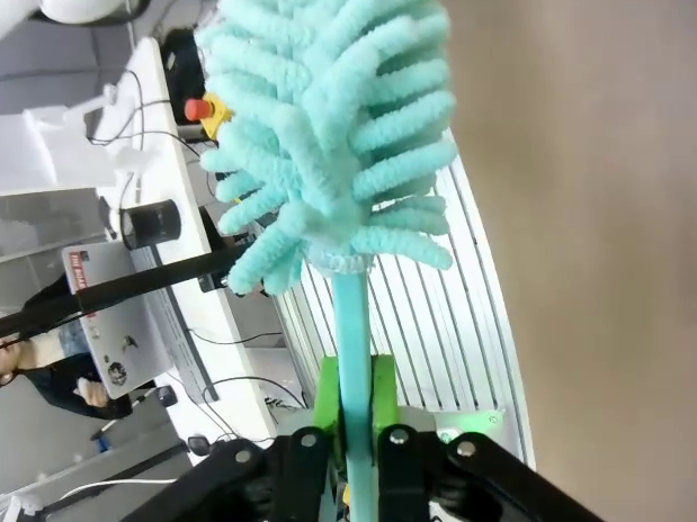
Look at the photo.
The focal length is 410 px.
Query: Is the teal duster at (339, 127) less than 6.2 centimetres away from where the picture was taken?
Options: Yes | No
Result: No
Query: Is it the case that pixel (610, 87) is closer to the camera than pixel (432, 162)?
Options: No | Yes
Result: No
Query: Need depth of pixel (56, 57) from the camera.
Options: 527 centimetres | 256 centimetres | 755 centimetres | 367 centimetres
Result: 256 centimetres
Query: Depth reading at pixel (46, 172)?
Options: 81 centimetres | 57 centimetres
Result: 57 centimetres
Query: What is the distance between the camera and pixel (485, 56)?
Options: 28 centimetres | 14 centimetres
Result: 28 centimetres
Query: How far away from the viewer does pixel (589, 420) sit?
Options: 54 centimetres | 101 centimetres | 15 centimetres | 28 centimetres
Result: 28 centimetres
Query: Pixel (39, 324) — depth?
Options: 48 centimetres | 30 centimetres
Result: 30 centimetres
